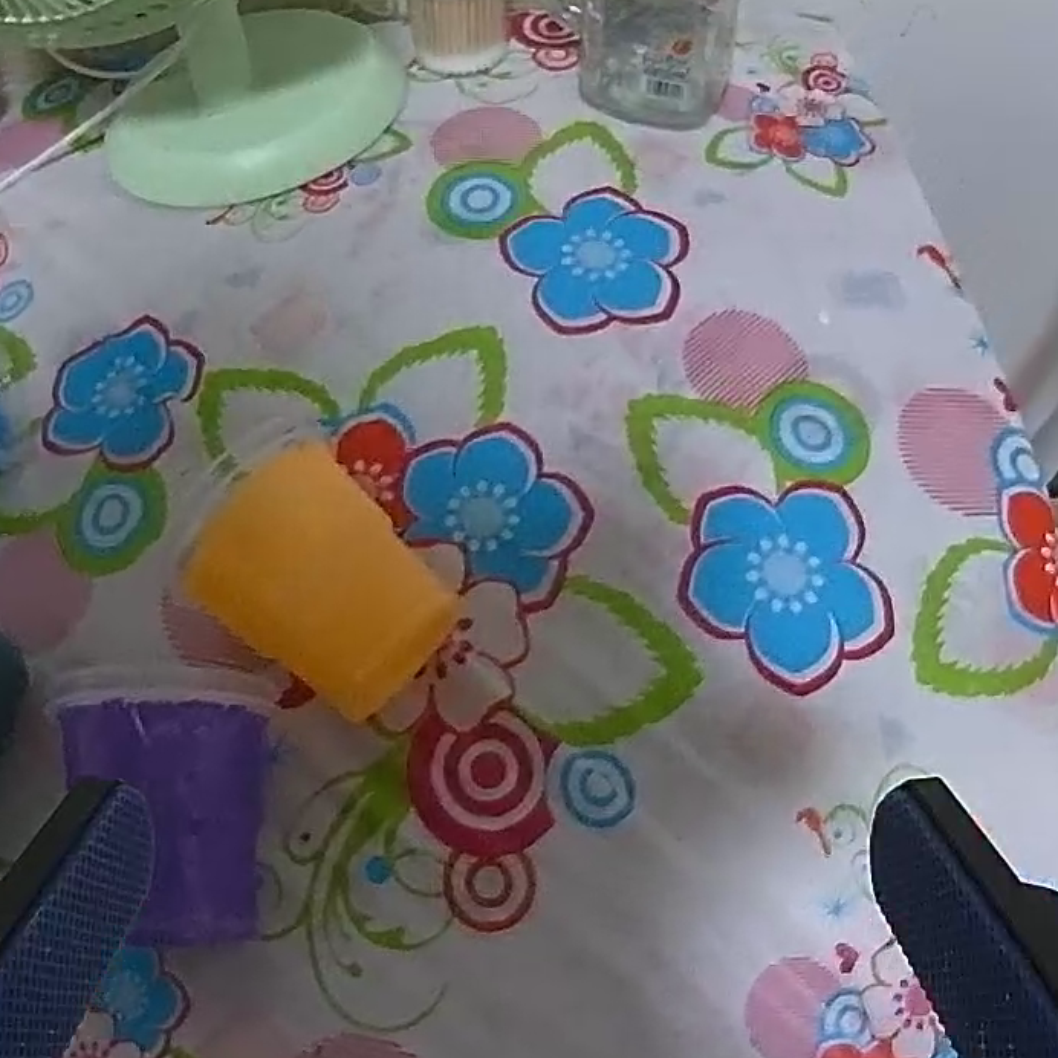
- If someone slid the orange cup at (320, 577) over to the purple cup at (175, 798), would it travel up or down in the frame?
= down
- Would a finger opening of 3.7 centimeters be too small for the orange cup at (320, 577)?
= Yes.
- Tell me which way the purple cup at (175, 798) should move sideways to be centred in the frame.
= right
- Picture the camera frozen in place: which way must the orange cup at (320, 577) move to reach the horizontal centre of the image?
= right
